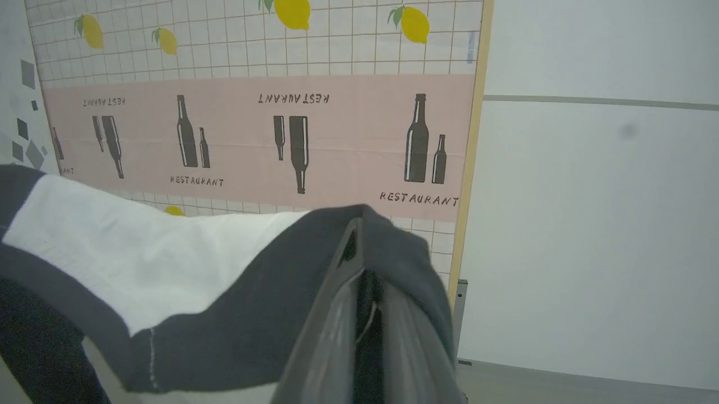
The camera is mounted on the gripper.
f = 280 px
Query: Please tell me the depth of the pale wall at (590, 225) as seen from the camera.
Result: ~27.2 inches
Query: farther from camera: pixel (512, 213) or pixel (400, 51)?
Result: pixel (512, 213)
Query: Camera distance of pixel (537, 50)?
Result: ~24.1 inches
Query: How far apart, point to point, are pixel (666, 133) and the pale wall at (590, 225)?
Result: ~10.4 inches
Query: Please tell me the depth of pixel (666, 133) as seen from the camera.
Result: ~23.6 inches
Query: Say the depth of pixel (482, 330).
Result: ~33.2 inches
Query: Along the viewing direction, how far away is pixel (117, 21)?
Result: ~27.1 inches
